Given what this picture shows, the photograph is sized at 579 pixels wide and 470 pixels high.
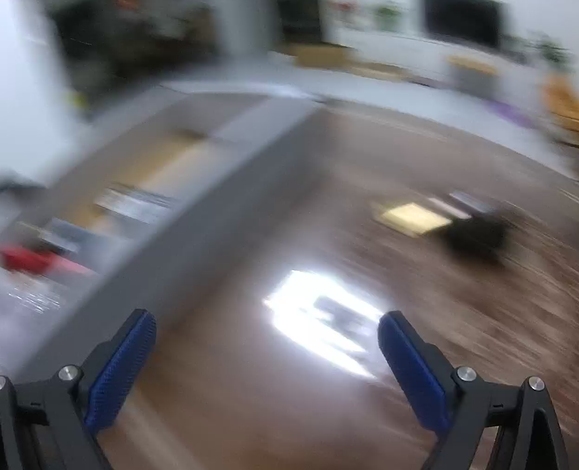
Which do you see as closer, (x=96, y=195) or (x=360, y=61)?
(x=96, y=195)

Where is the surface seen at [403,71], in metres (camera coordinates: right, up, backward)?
(1.045, 1.448, -2.134)

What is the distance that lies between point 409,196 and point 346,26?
276.8 centimetres

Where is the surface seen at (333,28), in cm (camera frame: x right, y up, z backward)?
(47.4, 204.4, -230.7)

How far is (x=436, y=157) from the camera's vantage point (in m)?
0.41

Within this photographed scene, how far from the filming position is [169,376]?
8.60 inches

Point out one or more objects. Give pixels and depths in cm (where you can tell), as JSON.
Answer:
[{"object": "pale yellow card", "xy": [413, 216], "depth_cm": 32.8}, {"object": "packet", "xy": [28, 258]}, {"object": "brown tabletop", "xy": [260, 402], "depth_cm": 20.0}]

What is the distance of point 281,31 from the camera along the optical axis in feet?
8.79

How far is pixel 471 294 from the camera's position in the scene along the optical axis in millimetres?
245

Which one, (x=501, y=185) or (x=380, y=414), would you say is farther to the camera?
(x=501, y=185)

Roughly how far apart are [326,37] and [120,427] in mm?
3151

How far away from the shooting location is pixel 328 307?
0.847 ft

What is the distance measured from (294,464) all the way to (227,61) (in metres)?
4.15

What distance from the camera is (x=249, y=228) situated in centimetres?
33.9

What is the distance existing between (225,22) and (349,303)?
4.09 meters

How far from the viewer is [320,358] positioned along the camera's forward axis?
0.733 ft

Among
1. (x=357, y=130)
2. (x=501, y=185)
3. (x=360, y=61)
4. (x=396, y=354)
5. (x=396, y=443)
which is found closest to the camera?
(x=396, y=354)

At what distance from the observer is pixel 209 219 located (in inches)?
11.09
